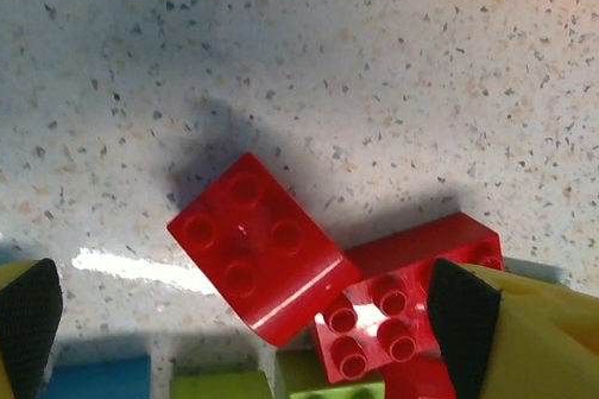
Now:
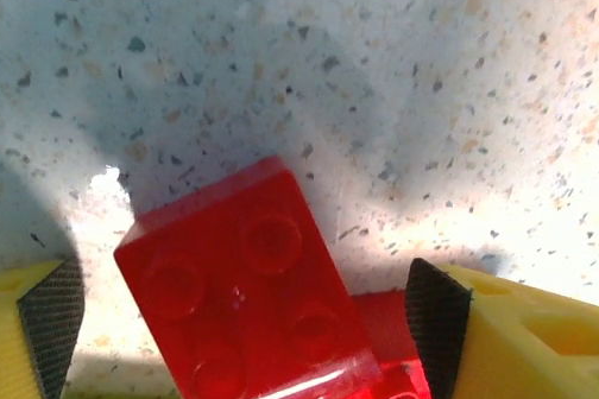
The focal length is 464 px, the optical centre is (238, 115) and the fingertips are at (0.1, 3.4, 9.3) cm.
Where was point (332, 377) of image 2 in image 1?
[319, 278]
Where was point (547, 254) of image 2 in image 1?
[502, 185]
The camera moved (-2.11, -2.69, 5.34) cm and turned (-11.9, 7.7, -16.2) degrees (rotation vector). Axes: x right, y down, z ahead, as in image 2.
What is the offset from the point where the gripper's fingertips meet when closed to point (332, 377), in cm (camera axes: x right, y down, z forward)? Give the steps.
Match in image 1: (319, 278)
Lens distortion: small
Without the rotation = (319, 278) rotated by (11.9, -7.7, 16.2) degrees = (221, 182)
Disparity in y = 182 − 377 = -195 px
Pixels from centre = 182 − 115 = 67 px
Depth = (focal length × move down − pixels from centre × move ahead) ÷ disparity = (464 × (-2.69) − 67 × 5.34) ÷ (-195) = (-1248.16 − 357.78) ÷ (-195) = -1605.94 ÷ (-195) = 8.2 cm
Right of the camera = (x − centre x) × depth ÷ focal length = (332 − 238) × 8.2 ÷ 464 = 1.7 cm
Down from the camera = (y − centre y) × depth ÷ focal length = (377 − 115) × 8.2 ÷ 464 = 4.6 cm
Offset = (right, down, depth) − fingertips = (1.7, 4.6, 8.2) − (0.1, 3.4, 9.3) = (1.6, 1.2, -1.1) cm
Between the fingers? yes
